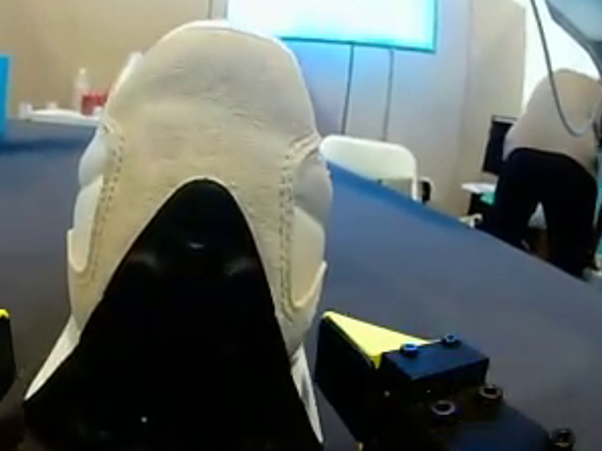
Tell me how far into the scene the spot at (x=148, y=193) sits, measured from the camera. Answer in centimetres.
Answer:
8.4 cm
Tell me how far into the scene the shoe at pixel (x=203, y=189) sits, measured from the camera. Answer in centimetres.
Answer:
8.4 cm
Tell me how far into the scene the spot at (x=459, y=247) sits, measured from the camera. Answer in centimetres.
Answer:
40.8 cm
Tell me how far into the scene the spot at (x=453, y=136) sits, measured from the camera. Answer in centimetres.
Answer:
253.4 cm
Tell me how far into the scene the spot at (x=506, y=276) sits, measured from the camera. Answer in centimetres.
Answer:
34.5 cm
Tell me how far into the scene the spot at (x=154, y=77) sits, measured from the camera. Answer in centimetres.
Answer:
8.5 cm
